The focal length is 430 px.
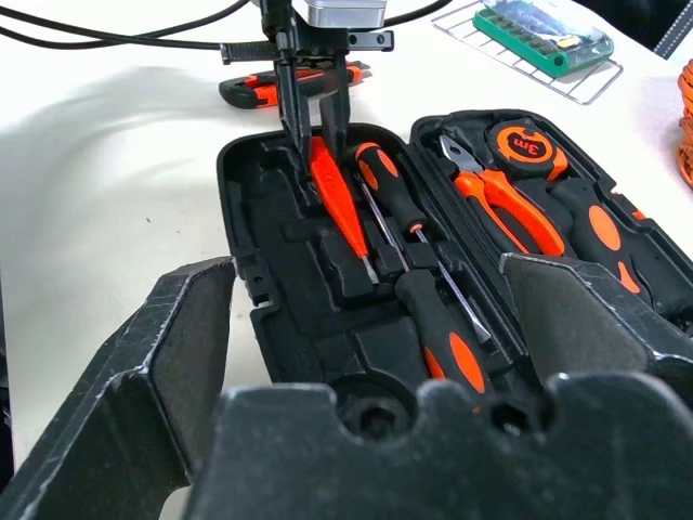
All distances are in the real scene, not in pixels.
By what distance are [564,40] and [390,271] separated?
1.270 feet

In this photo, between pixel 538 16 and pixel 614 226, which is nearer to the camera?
pixel 614 226

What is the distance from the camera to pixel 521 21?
474 mm

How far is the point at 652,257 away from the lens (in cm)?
27.9

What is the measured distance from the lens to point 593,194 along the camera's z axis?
0.30 meters

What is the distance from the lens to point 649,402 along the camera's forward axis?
4.6 cm

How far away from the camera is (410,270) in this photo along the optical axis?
25.1 cm

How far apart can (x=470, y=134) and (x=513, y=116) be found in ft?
0.15

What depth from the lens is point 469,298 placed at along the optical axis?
0.25 meters

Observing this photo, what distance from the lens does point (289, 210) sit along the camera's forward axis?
10.96 inches

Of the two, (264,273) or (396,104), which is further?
(396,104)

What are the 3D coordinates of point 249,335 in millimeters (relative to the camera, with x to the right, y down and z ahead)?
(-50, 41, 228)

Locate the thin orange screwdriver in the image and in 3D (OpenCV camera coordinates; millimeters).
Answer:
[337,202], at (-4, -35, 266)

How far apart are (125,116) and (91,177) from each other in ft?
0.23

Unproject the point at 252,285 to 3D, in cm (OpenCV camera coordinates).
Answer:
(-4.7, 1.4, 22.1)

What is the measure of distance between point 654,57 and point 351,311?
0.56 meters

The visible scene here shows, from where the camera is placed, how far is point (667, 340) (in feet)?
0.19

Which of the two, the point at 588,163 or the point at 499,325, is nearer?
the point at 499,325
